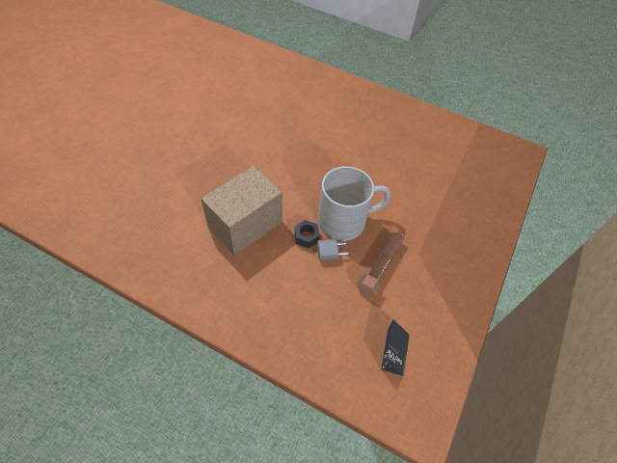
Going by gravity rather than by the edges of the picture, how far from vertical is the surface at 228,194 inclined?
90°
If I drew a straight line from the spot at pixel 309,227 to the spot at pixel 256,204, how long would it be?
0.11 m
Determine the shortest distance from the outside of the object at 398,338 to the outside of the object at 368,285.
0.05 m
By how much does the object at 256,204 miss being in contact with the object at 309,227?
0.03 m
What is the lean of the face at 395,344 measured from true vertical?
40°
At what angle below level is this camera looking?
56°
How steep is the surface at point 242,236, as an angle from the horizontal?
90°
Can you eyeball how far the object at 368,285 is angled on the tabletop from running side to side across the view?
58°
